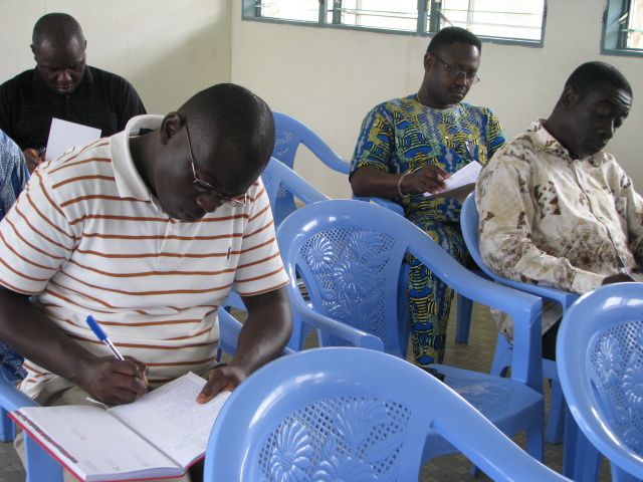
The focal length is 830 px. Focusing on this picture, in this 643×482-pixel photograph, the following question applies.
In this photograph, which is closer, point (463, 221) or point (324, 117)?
point (463, 221)

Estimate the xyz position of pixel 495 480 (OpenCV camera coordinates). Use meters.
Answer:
(0.26, 0.35, 1.21)

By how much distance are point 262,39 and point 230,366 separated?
477 cm

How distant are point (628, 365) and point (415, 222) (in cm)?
158

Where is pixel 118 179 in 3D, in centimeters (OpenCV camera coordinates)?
(-39, -12, 159)

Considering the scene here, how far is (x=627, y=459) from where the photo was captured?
1.38 meters

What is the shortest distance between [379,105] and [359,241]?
1.02 metres

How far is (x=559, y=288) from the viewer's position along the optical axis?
7.80 feet

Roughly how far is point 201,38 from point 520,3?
259 centimetres

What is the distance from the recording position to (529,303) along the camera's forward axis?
216 centimetres

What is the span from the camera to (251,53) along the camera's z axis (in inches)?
243

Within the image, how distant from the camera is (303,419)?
121cm

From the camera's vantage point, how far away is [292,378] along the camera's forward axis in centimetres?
120

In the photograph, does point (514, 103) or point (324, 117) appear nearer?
point (514, 103)

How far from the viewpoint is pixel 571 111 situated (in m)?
2.56

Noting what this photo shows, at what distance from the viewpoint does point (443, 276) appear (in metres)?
2.41

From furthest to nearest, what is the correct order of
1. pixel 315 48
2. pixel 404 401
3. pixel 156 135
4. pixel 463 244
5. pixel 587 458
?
pixel 315 48
pixel 463 244
pixel 587 458
pixel 156 135
pixel 404 401

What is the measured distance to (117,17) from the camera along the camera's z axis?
5676mm

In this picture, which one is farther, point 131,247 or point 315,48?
point 315,48

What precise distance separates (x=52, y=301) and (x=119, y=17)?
14.6 feet

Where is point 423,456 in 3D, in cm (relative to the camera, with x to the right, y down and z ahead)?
(16, 34, 132)

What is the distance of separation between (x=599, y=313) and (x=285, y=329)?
65 centimetres

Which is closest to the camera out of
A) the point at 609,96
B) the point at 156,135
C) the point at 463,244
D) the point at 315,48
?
the point at 156,135
